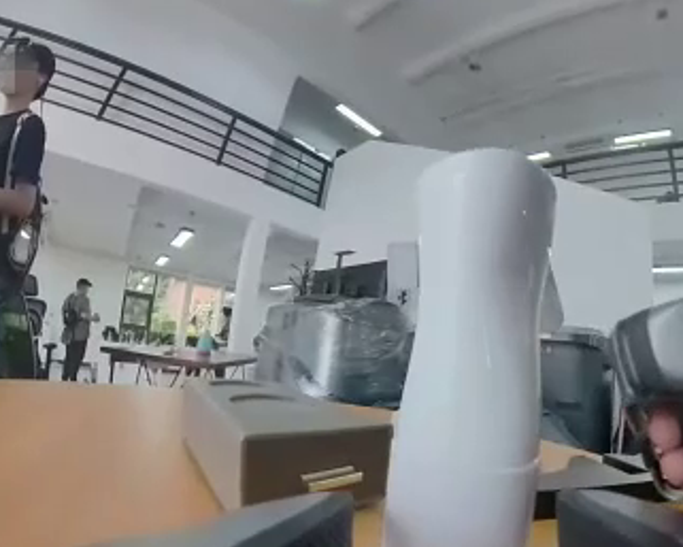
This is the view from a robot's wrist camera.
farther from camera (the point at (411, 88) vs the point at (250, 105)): point at (411, 88)
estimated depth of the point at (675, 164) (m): 3.2
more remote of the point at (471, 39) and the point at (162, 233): point at (162, 233)
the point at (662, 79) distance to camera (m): 4.1
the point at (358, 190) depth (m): 5.4
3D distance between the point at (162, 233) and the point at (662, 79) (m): 10.9
